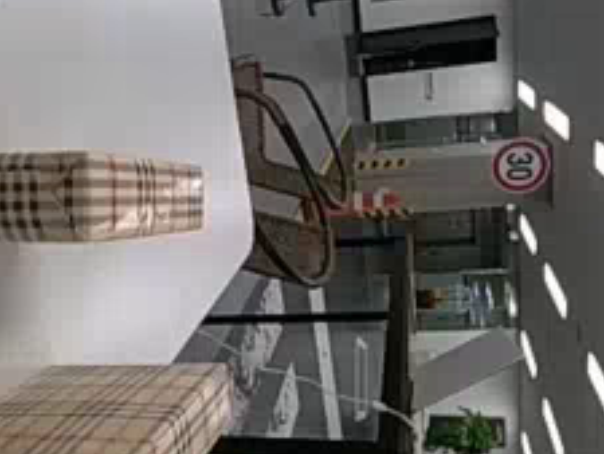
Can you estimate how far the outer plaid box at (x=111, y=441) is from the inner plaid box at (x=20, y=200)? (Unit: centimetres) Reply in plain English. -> The estimated distance from the outer plaid box at (x=111, y=441) to the inner plaid box at (x=20, y=200) is 9.7 centimetres.
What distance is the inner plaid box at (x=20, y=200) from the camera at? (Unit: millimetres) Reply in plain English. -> The camera is separated from the inner plaid box at (x=20, y=200) by 196 millimetres.
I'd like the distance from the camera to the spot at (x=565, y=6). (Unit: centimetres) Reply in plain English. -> The spot at (x=565, y=6) is at a depth of 662.3 centimetres.
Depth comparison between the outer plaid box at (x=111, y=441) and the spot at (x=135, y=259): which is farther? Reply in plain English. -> Of the outer plaid box at (x=111, y=441) and the spot at (x=135, y=259), the one farther from the camera is the spot at (x=135, y=259).
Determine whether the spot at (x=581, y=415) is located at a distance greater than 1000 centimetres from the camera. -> No.
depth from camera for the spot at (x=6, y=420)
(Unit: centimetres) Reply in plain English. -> The spot at (x=6, y=420) lies at roughly 24.5 centimetres from the camera.
